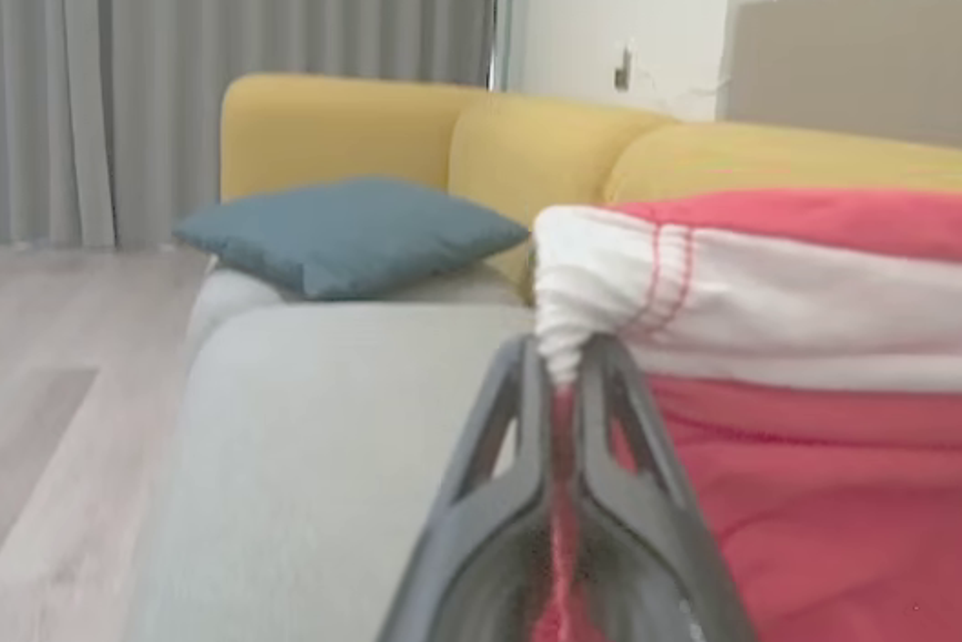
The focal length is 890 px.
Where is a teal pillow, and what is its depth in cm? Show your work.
Pixel: (343, 239)
Edge pixels: (222, 260), (501, 216)
Apparent size = √((501 − 222)² + (260 − 216)²) = 282 px
True size ≈ 49.2 cm
Depth = focal length × true size ÷ apparent size = 890 × 49.2 ÷ 282 = 155.3 cm
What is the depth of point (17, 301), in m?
2.48
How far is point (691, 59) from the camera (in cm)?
184.4
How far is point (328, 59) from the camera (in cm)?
339.1
